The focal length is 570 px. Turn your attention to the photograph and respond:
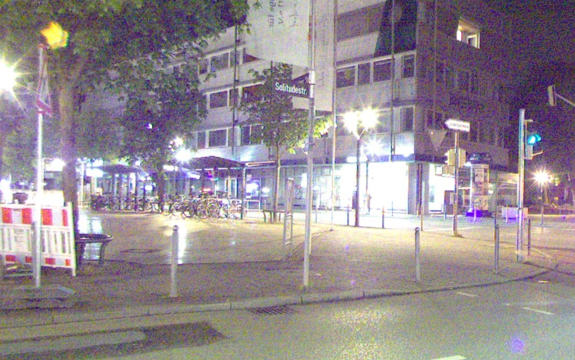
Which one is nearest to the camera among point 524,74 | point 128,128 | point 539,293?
point 539,293

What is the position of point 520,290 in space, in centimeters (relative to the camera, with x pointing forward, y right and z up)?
(829, 357, -163)

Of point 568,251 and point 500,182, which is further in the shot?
point 500,182

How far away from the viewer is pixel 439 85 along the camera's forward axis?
39.2 metres

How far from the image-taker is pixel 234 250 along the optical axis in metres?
12.6

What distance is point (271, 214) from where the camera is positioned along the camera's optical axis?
23099 millimetres

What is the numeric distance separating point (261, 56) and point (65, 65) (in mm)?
4382

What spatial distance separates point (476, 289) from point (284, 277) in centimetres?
302

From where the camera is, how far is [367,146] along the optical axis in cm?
4026

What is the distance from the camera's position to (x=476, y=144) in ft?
140

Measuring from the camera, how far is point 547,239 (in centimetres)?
1796

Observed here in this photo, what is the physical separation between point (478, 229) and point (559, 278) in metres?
12.3

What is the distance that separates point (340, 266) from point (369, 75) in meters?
31.8

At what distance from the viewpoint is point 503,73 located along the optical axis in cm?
4572

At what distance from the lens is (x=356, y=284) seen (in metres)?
8.33

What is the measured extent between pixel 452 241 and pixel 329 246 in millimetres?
4226

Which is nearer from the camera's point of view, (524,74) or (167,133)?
(167,133)

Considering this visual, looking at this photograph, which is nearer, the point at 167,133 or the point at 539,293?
the point at 539,293

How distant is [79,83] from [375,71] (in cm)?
3450

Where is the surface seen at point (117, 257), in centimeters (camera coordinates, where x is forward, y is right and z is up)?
(1090, -310, -138)

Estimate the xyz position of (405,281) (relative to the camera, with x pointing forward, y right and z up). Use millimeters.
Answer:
(8944, 1910, -1581)

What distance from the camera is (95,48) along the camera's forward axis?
399 inches

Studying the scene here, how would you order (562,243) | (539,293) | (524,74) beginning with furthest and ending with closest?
(524,74) → (562,243) → (539,293)
